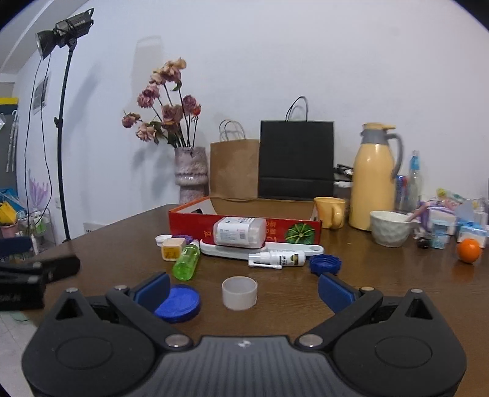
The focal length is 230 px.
Operator: Swinging the camera to the right, is the yellow mug lost from view earlier or later than the middle of the current shot?
Robot: later
Operator: Along the camera's left-right direction, which way would the tall yellow jug have to move to get closer to the white cap at x=240, y=290: left or right?
Robot: left
Operator: Flicking between left and right images of a stereo camera here, which would appear to jump less: the blue lid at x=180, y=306 or the tall yellow jug?
Robot: the tall yellow jug
Operator: Which fits the blank to make this false, closer to or farther from: 'the white cap at x=240, y=290 is ___ the camera than the tall yellow jug'?
Robot: farther from
Operator: Filling the blank in 'the tall yellow jug is to the ___ of the white cap at x=240, y=290', which word makes it false, right or left?
Robot: left
Operator: Is this statement false or true: the white cap at x=240, y=290 is smaller than the tall yellow jug in real life?
Robot: true
